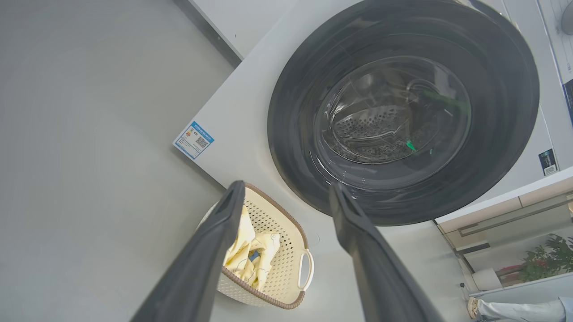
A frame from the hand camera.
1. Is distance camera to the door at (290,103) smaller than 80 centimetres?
yes
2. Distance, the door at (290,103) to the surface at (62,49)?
56.8 centimetres
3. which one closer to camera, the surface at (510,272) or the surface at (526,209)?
the surface at (526,209)
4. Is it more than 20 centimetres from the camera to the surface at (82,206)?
yes
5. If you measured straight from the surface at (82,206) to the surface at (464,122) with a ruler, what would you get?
72.4 centimetres
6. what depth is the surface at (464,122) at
40.4 centimetres
